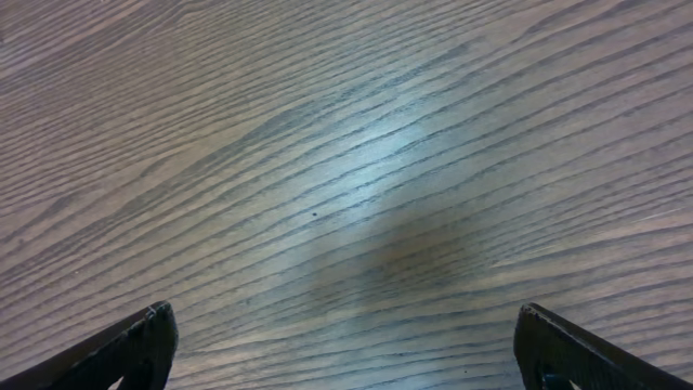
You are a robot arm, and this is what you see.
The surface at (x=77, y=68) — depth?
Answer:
approximately 230mm
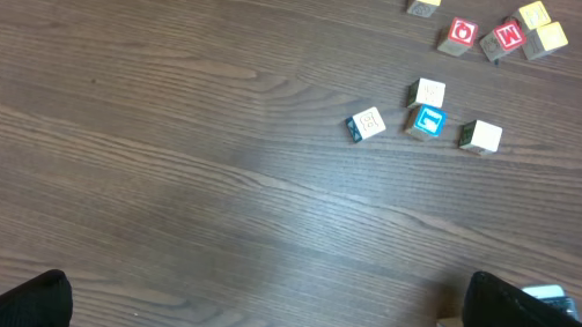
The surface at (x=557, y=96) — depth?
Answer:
approximately 493mm
